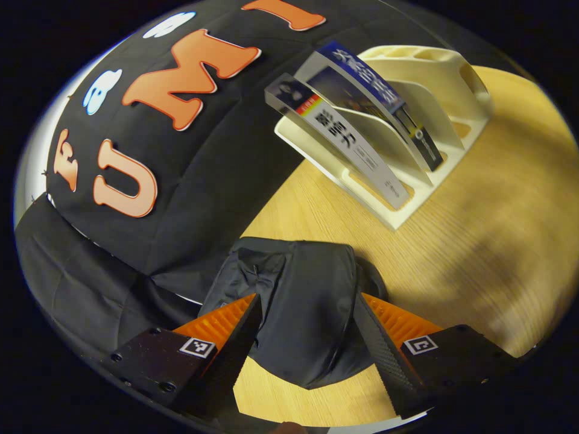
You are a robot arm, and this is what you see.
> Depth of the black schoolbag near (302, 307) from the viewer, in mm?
248 mm
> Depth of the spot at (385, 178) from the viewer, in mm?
218 mm
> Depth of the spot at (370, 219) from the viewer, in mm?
295 mm
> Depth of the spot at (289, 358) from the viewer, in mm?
198 mm
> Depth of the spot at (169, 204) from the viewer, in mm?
651 mm
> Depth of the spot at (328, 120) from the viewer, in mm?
176 mm
